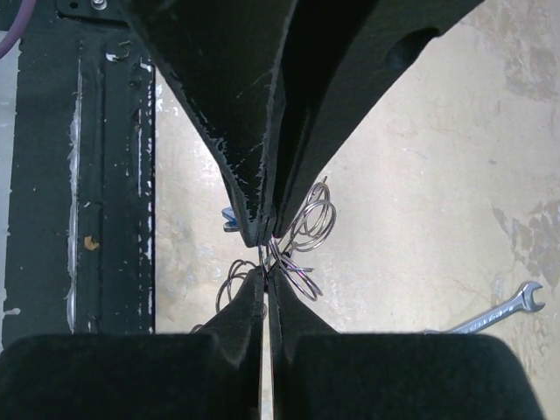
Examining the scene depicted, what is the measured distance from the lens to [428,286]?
1.286ft

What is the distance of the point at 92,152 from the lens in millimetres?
324

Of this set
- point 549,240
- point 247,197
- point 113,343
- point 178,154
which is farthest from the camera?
point 549,240

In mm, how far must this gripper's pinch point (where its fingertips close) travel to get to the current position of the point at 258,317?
49

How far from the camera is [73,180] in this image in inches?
12.38

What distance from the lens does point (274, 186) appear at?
0.304 ft

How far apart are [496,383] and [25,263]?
0.344m

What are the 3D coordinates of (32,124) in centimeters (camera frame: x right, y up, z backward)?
(-20.7, 7.2, -31.2)

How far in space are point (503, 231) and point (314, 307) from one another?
0.782 ft

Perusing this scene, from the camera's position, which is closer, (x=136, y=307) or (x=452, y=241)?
(x=136, y=307)

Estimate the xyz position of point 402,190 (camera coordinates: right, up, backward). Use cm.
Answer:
(12.9, 2.1, -40.2)

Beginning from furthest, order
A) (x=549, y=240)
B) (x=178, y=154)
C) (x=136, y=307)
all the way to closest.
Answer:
1. (x=549, y=240)
2. (x=178, y=154)
3. (x=136, y=307)

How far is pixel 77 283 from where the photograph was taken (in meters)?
0.303

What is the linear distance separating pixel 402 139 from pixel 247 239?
0.341 m

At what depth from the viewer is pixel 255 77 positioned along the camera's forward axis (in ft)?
0.182

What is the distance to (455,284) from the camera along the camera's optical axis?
1.314 feet

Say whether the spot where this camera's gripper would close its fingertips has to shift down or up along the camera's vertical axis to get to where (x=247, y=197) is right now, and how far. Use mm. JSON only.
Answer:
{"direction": "up", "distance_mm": 31}

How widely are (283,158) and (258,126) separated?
1.6cm

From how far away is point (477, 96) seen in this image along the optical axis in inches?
17.64

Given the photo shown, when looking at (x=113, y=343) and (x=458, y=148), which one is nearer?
(x=113, y=343)

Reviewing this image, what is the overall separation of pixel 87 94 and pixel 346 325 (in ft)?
1.038

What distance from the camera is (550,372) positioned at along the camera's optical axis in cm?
41.5

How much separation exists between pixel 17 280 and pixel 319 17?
330 mm

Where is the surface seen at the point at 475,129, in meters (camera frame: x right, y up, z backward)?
(0.224, 0.092, -0.439)

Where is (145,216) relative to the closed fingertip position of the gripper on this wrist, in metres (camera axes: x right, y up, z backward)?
(-0.112, 0.022, -0.182)

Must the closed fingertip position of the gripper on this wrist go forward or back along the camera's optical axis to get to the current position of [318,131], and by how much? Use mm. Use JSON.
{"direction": "back", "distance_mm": 75}

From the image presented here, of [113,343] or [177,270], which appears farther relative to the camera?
[177,270]
